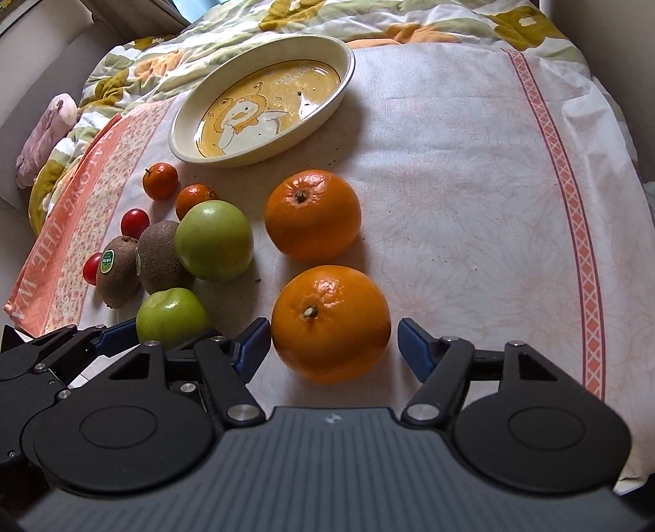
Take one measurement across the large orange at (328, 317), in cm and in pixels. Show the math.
True size ≈ 5.7 cm
Opposite edges: (316, 267), (344, 380)
Size in the image = sqrt((344 - 316)^2 + (380 - 267)^2) = 116 px
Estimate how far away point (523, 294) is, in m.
0.157
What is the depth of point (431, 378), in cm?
7.1
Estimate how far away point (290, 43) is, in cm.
29.7
